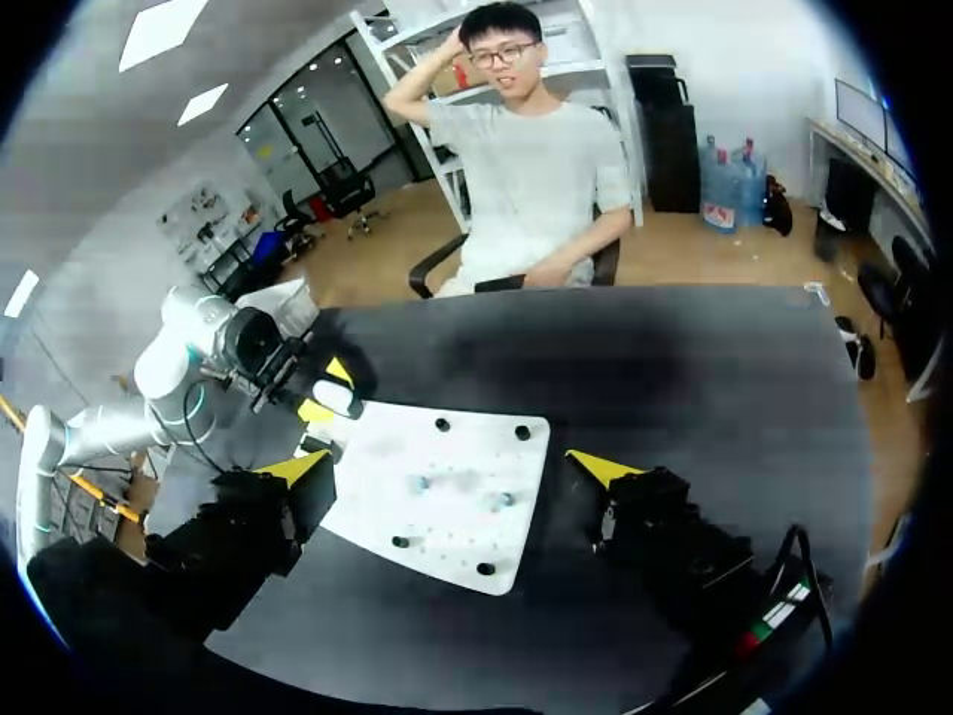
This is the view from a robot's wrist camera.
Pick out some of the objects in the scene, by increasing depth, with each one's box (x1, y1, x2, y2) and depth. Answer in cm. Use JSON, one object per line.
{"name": "white perforated board", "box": [322, 402, 549, 596], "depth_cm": 25.2}
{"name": "white plastic bin", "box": [237, 279, 320, 338], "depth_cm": 52.5}
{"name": "black office chair", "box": [408, 235, 621, 299], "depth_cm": 68.8}
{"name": "cardboard box", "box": [432, 55, 487, 97], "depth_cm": 120.6}
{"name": "black office chair", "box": [317, 158, 387, 240], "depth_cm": 282.5}
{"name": "black office chair", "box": [274, 191, 316, 261], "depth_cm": 377.3}

